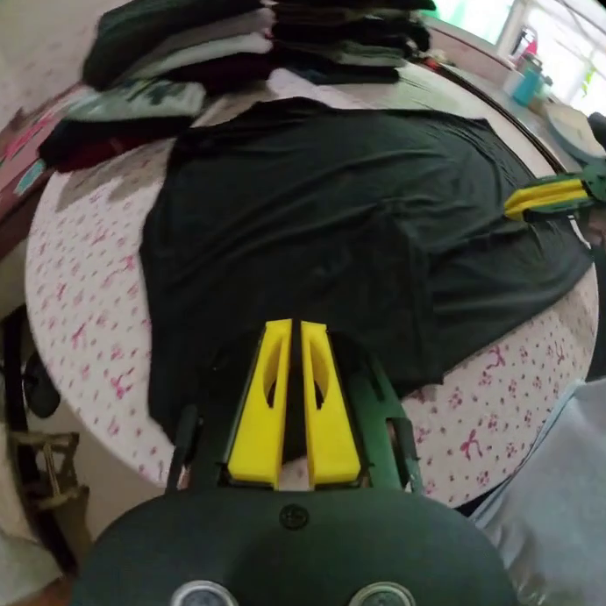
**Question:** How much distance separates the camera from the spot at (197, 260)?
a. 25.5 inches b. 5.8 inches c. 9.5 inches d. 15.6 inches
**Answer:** c. 9.5 inches

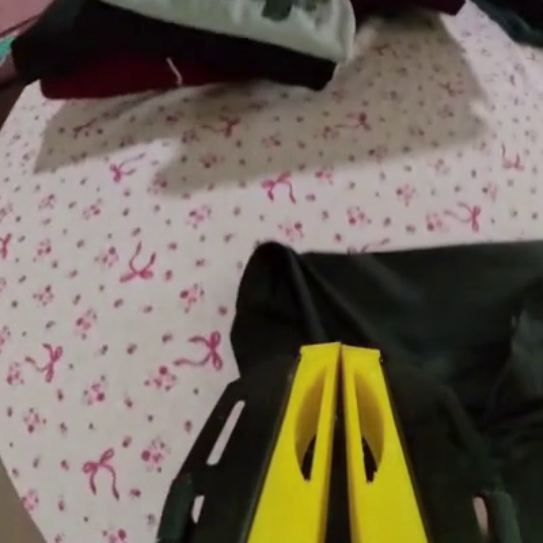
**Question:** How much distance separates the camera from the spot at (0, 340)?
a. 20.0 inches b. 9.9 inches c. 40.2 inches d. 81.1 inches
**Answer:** b. 9.9 inches

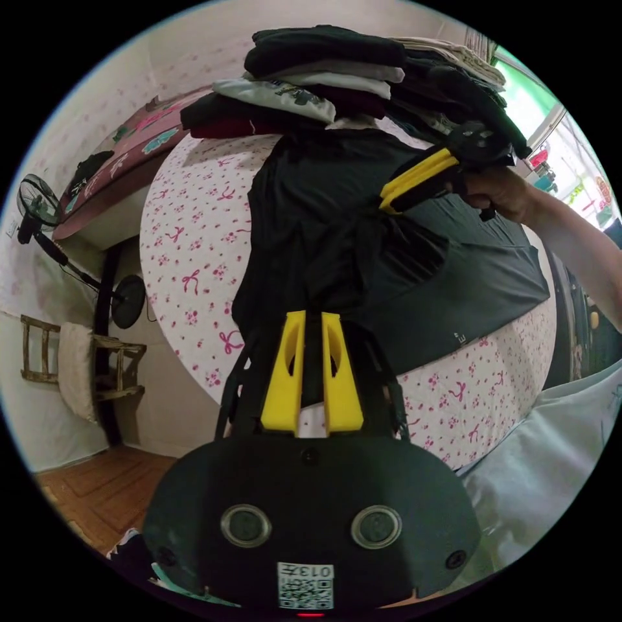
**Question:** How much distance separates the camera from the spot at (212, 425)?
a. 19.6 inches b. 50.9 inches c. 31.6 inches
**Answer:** c. 31.6 inches

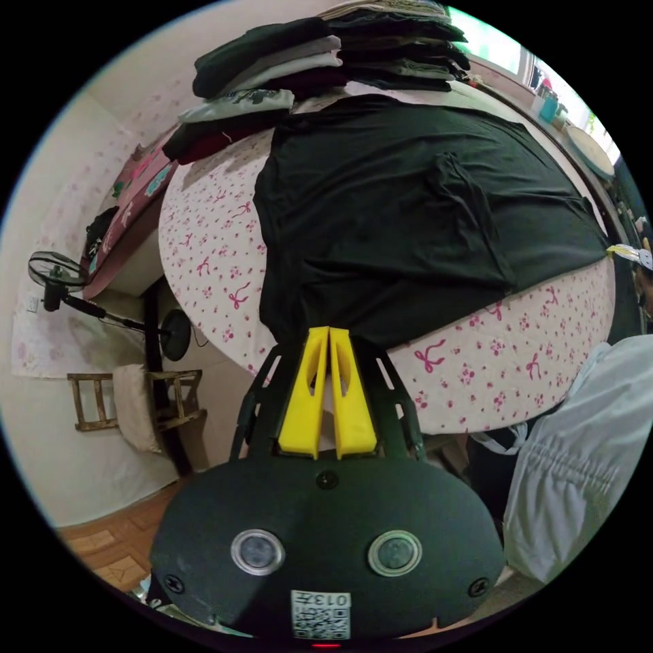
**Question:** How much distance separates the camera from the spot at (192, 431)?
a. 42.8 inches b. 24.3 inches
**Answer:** a. 42.8 inches

